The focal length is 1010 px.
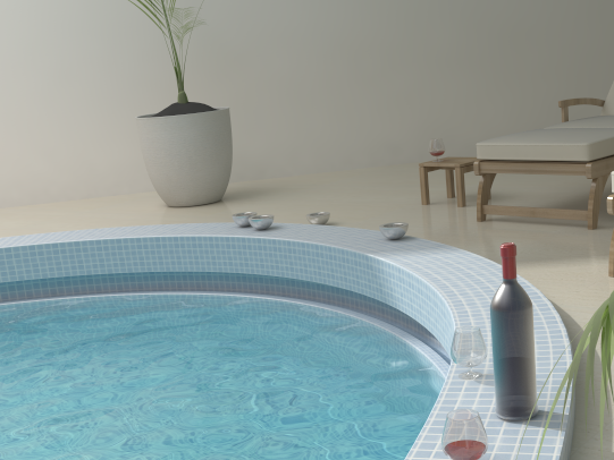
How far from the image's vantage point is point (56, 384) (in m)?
4.23

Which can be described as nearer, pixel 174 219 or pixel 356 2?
pixel 174 219

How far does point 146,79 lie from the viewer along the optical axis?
316 inches

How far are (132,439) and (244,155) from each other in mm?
4881

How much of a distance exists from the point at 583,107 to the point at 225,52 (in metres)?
2.98

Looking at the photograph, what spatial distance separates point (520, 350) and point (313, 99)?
19.6ft

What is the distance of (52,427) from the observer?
3.71m

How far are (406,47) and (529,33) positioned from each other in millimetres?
1011

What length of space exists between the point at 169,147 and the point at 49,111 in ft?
5.10

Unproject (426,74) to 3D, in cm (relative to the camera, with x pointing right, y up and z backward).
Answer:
(97, 126, -823)

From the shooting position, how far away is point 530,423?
241 cm

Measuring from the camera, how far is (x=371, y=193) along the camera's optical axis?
692cm

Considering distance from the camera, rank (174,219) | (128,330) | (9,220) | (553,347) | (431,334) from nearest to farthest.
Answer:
(553,347) → (431,334) → (128,330) → (174,219) → (9,220)

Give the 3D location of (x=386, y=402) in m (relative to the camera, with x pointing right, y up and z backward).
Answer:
(0.29, -0.63, -3.60)

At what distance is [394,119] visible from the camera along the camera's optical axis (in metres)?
8.27

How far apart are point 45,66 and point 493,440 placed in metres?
6.38

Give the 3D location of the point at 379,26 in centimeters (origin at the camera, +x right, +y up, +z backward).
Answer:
(58, 161, -813)

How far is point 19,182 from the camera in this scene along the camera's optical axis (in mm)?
8078

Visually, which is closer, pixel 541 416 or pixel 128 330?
pixel 541 416

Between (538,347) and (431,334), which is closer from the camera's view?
(538,347)

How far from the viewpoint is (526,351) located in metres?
2.39

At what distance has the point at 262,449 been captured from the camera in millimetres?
3293

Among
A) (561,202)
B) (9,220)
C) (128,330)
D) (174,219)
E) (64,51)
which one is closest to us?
(128,330)
